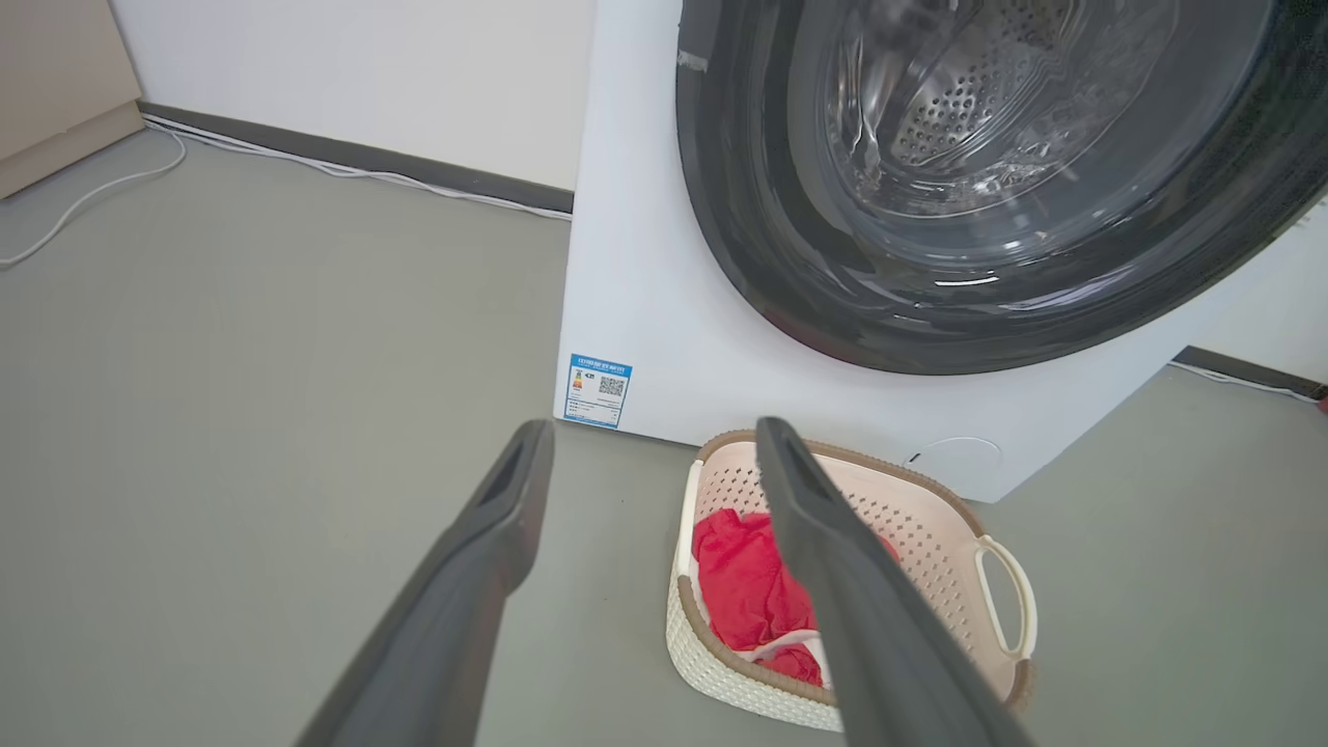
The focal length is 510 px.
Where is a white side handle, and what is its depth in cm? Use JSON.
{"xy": [989, 546], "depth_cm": 47.0}
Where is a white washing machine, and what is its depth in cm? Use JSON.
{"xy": [934, 200], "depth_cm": 43.5}
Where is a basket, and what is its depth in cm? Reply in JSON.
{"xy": [901, 501], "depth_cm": 53.5}
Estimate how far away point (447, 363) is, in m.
0.693
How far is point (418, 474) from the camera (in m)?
0.569
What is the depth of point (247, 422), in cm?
57.2
